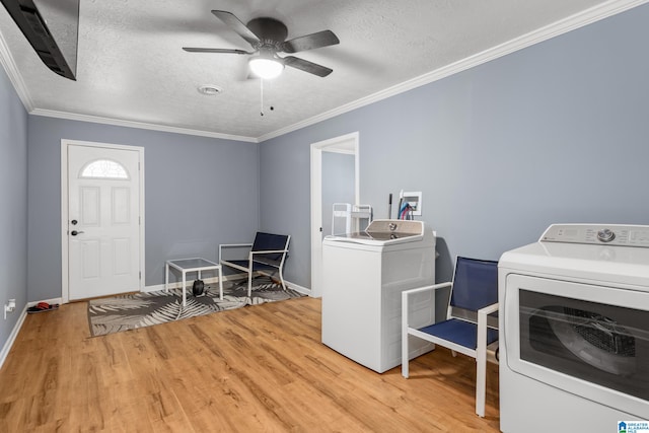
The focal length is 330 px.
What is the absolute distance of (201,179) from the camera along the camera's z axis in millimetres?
5270

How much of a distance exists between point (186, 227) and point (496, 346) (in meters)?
4.50

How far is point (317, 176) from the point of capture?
4.62 m

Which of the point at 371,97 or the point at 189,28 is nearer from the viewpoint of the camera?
the point at 189,28

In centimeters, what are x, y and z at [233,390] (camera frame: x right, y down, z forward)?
(-62, 119, 225)

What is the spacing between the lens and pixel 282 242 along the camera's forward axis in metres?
5.04

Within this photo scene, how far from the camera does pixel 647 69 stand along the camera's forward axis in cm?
190

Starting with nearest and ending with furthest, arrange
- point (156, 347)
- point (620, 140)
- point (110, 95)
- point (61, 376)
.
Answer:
point (620, 140)
point (61, 376)
point (156, 347)
point (110, 95)

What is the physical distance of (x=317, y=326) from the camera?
3.47 meters

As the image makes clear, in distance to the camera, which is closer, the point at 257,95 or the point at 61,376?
the point at 61,376

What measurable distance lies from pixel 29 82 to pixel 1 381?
2.64 meters

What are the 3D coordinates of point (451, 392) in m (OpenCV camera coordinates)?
(0.85, 1.18, 2.21)

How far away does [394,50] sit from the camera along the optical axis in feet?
8.36

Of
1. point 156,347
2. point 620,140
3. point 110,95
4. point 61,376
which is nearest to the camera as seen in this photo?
point 620,140

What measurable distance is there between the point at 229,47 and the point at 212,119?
7.06ft

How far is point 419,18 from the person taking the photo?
2139mm

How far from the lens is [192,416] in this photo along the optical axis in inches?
77.7

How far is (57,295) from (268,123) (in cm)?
353

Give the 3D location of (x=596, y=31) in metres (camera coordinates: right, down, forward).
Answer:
(1.71, -1.16, 2.07)

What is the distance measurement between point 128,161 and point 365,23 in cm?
393

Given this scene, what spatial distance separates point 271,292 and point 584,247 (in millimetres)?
3784

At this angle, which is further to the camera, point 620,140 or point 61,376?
point 61,376

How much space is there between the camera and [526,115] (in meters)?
2.39
